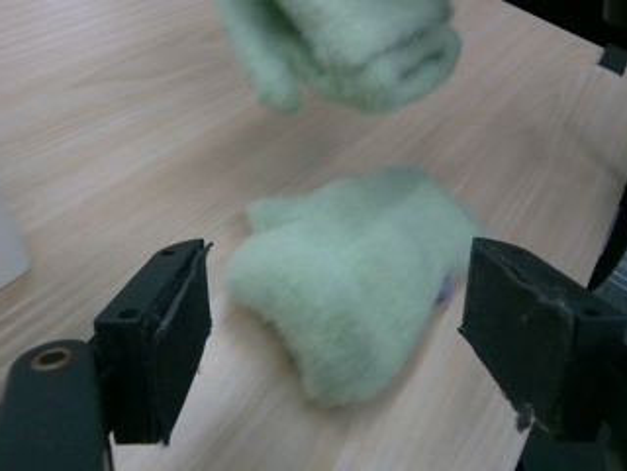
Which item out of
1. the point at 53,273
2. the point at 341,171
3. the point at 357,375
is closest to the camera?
the point at 357,375

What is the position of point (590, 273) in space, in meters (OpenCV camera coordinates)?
(0.135, 0.019, 0.208)

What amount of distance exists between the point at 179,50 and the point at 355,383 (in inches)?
8.74

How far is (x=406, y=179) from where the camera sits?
0.195 meters

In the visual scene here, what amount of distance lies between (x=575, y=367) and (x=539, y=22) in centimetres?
40.5

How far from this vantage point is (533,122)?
278mm

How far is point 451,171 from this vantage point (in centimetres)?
23.4

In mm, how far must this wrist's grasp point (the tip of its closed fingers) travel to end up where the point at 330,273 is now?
30

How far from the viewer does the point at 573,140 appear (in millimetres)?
273

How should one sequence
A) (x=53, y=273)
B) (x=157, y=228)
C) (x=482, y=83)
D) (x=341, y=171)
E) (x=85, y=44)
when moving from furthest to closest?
(x=482, y=83) → (x=85, y=44) → (x=341, y=171) → (x=157, y=228) → (x=53, y=273)

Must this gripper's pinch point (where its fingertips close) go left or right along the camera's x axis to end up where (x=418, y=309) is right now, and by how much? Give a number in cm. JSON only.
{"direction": "right", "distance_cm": 2.9}

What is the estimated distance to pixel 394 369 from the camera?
140 mm

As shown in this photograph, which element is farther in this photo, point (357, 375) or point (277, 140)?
point (277, 140)

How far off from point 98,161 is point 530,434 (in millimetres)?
208

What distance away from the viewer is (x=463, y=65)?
306 mm

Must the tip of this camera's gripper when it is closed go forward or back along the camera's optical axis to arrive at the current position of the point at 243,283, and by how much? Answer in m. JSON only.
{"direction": "forward", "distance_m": 0.034}

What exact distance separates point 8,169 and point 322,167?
0.141 meters

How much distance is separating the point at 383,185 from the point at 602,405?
13.0 centimetres

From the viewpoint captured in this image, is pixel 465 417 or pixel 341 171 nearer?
pixel 465 417

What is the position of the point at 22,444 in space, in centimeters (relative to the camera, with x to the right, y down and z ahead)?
(-3.4, 2.5, 4.9)

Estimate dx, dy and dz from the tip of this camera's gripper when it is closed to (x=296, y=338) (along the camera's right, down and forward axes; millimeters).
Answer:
(-13, 26, 24)

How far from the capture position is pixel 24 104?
0.204 meters

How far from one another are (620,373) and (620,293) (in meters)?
1.273

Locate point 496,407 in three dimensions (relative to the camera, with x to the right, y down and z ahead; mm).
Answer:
(67, 63, 157)

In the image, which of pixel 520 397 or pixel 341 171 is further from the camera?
pixel 341 171

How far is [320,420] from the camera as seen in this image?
0.142m

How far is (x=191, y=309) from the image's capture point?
0.085 m
